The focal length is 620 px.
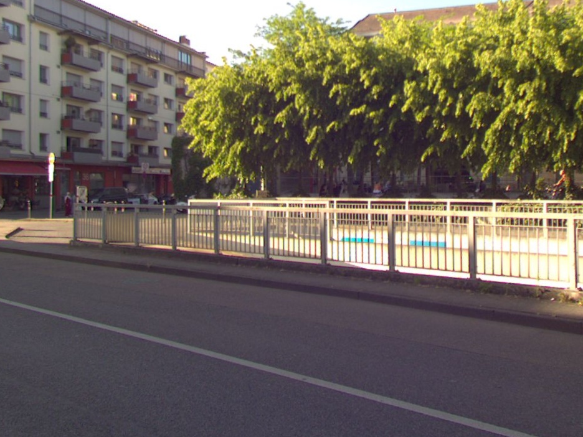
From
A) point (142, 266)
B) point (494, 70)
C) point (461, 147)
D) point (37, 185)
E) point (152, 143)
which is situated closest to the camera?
point (142, 266)

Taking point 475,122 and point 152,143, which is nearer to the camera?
point 475,122

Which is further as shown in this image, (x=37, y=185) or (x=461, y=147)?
(x=37, y=185)

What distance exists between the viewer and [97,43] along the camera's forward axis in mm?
57166

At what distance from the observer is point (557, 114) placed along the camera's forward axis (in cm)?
1797

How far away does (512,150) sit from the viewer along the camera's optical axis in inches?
785

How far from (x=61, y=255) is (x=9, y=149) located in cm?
3904

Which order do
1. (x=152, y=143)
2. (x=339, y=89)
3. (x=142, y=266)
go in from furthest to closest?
(x=152, y=143) > (x=339, y=89) > (x=142, y=266)

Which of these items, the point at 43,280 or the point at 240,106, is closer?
the point at 43,280

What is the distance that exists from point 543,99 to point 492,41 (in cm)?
378

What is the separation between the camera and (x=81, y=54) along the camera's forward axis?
2254 inches

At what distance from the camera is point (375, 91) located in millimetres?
22161

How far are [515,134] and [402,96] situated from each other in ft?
14.4

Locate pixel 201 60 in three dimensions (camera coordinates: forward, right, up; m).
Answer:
(78.81, -11.49, 19.78)

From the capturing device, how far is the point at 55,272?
12488 mm

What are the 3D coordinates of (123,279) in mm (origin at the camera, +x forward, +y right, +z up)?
(11201, -2971, -1038)

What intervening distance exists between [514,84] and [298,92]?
8215 mm

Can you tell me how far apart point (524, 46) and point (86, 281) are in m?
15.0

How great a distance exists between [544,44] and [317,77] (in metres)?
8.71

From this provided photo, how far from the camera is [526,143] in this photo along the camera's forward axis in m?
18.4

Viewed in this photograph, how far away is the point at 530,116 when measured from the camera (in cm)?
1864

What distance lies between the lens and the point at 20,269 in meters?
13.1

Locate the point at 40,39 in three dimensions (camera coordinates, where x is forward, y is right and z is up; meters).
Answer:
(52.63, -21.27, 14.81)
